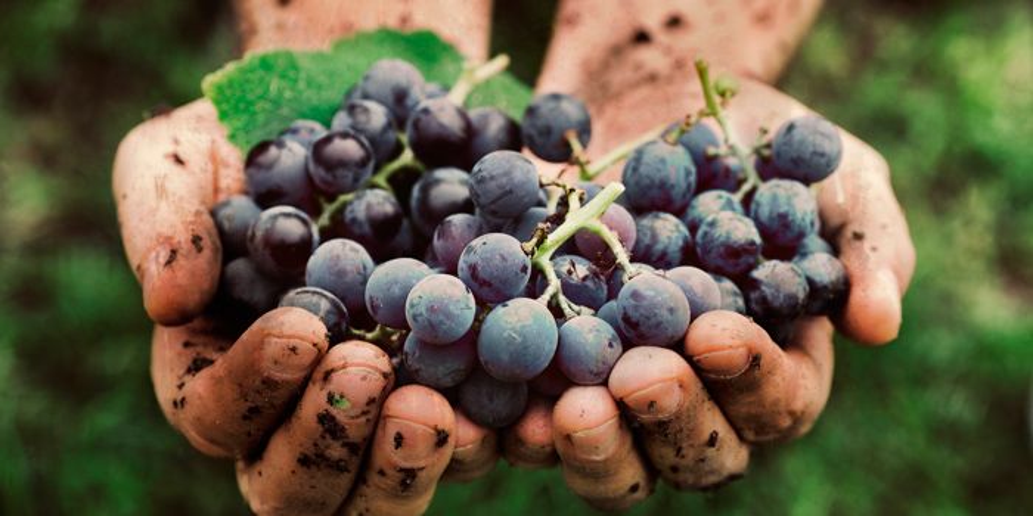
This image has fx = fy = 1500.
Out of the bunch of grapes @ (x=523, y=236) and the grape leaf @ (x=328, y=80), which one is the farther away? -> grape leaf
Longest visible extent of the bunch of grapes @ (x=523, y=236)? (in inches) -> 5.7
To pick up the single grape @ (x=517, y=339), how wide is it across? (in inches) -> 0.7
